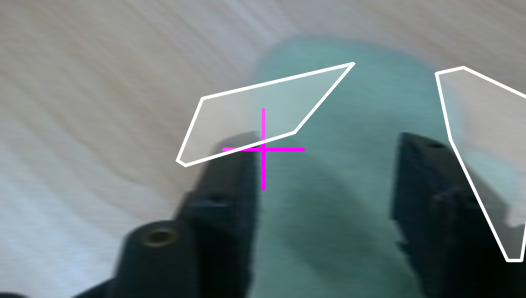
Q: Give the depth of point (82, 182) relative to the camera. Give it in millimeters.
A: 154mm.
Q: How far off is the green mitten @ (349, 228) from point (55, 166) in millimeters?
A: 107mm.
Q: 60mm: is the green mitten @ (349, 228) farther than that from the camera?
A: Yes.
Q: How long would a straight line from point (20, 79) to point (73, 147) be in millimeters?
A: 38mm.
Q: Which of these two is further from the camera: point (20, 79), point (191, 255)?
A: Point (20, 79).
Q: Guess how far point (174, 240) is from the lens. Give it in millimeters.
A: 70mm.
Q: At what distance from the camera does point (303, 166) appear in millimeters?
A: 137mm.
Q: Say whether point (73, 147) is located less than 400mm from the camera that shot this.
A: Yes.
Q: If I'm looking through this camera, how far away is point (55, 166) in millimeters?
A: 157mm.
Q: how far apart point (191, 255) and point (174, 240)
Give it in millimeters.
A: 6mm.
